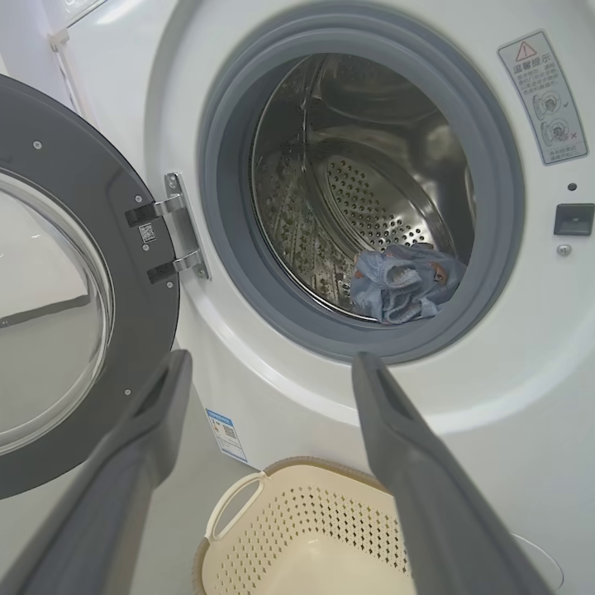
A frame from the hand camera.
* **depth at the printed notice at (530,60):** 9.1 inches
* **spatial distance the basket at (310,542) to the printed notice at (530,60):** 23.0 inches
